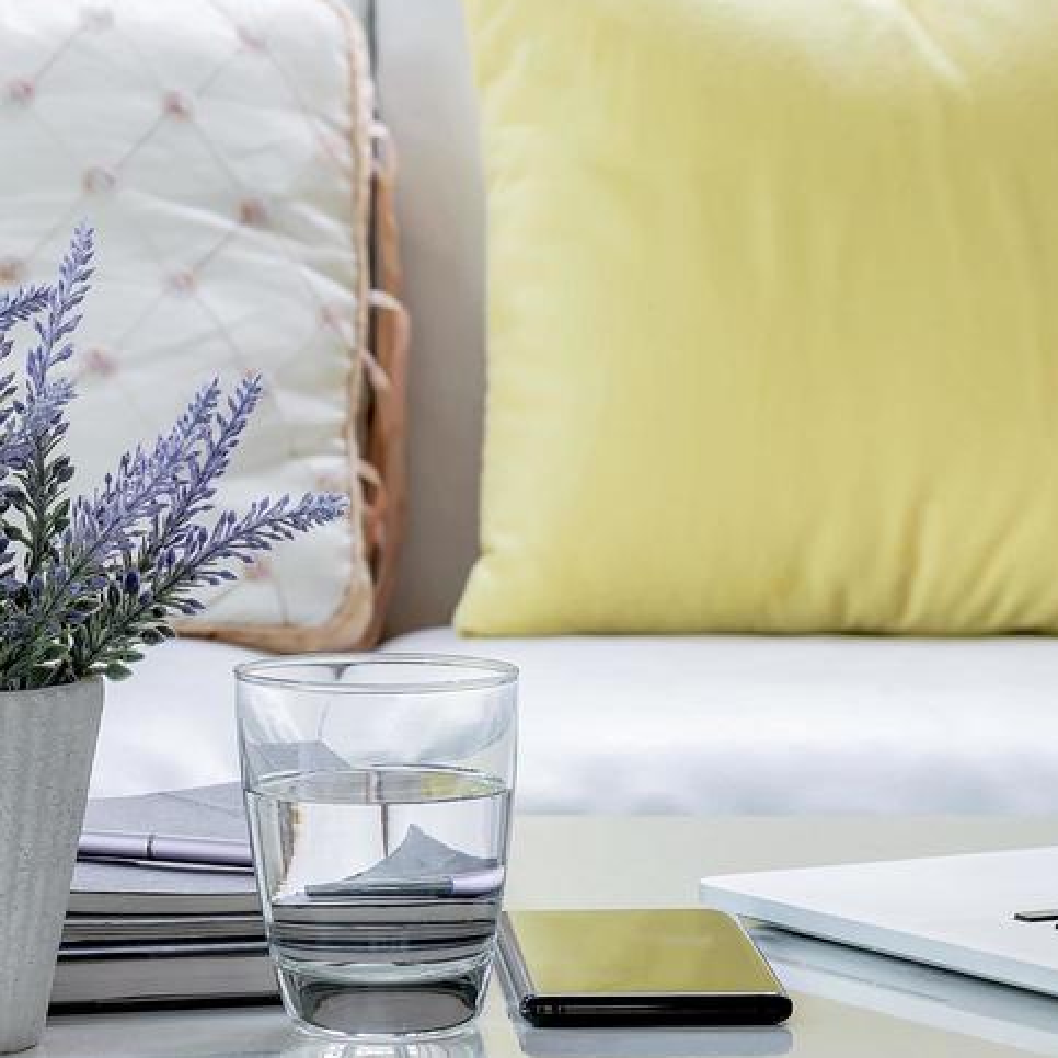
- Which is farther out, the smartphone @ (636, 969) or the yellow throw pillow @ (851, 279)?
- the yellow throw pillow
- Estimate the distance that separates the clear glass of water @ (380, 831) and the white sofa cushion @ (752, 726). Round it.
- around 0.8 meters
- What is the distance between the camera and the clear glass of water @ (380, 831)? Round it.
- around 1.1 meters
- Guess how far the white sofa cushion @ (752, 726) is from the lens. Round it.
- around 1.9 meters
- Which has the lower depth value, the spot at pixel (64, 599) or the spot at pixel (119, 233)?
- the spot at pixel (64, 599)
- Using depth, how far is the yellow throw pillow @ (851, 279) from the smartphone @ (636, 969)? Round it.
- around 1.0 meters
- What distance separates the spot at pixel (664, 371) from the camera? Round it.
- around 2.1 meters
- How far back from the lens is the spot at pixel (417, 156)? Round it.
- around 2.4 meters
